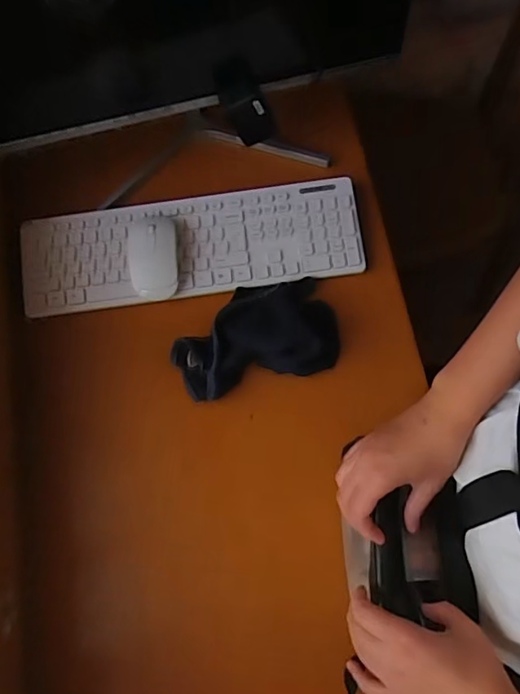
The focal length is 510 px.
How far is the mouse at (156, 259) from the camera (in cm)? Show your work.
Edges: (151, 217), (154, 301)
True span ≈ 10.5 cm
Apparent span = sqrt((154 - 151)^2 + (301 - 217)^2) = 84 px
Distance = focal length * true span / apparent span = 510 * 10.5 / 84 = 63.8 cm
